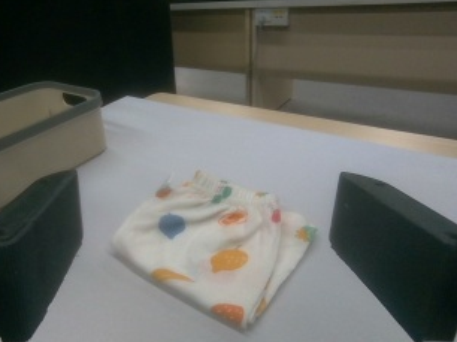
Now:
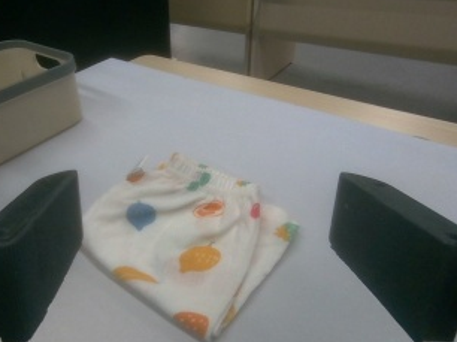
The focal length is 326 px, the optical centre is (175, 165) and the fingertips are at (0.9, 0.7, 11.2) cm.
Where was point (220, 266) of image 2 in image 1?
[248, 265]
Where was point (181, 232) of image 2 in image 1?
[210, 238]
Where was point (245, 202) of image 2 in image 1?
[266, 209]
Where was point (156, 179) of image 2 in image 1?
[182, 195]
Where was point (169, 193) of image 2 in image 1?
[195, 206]
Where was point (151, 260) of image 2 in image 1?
[185, 263]
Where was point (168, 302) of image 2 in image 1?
[204, 297]
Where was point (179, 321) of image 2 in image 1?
[217, 313]
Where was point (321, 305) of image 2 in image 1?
[344, 295]
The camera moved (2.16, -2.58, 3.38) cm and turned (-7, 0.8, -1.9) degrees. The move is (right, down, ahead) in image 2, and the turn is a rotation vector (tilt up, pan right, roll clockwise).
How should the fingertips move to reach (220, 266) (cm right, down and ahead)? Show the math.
Same point in image 1: (248, 265)
Lens distortion: small
Corrected for the turn = (248, 265) rotated by (7, -0.8, 1.9) degrees = (239, 225)
Shift in y = 225 - 266 = -41 px
Pixels from centre = 225 - 165 = 60 px
Depth = (focal length × move down - pixels from centre × move ahead) / shift = (326 × (-2.58) - 60 × 3.38) / (-41) = (-841.08 - 202.8) / (-41) = -1043.88 / (-41) = 25.5 cm
Right of the camera = (x - centre x) × depth / focal length = (220 - 175) × 25.5 / 326 = 3.5 cm
Down from the camera = (y - centre y) × depth / focal length = (266 - 165) × 25.5 / 326 = 7.9 cm
From the fingertips = (right, down, depth) - fingertips = (3.5, 7.9, 25.5) - (0.9, 0.7, 11.2) = (2.6, 7.2, 14.3) cm
Would closing now pinch that exact spot? no
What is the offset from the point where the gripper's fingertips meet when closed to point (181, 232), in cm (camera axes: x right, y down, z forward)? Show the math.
Same point in image 1: (210, 238)
Lens distortion: small
Corrected for the turn = (210, 238) rotated by (7, -0.8, 1.9) degrees = (203, 198)
Shift in y = 198 - 232 = -34 px
Pixels from centre = 198 - 165 = 33 px
Depth = (focal length × move down - pixels from centre × move ahead) / shift = (326 × (-2.58) - 33 × 3.38) / (-34) = (-841.08 - 111.54) / (-34) = -952.62 / (-34) = 28.0 cm
Right of the camera = (x - centre x) × depth / focal length = (181 - 175) × 28.0 / 326 = 0.5 cm
Down from the camera = (y - centre y) × depth / focal length = (232 - 165) × 28.0 / 326 = 5.8 cm
From the fingertips = (right, down, depth) - fingertips = (0.5, 5.8, 28.0) - (0.9, 0.7, 11.2) = (-0.4, 5.1, 16.8) cm
Would closing now pinch that exact spot? no
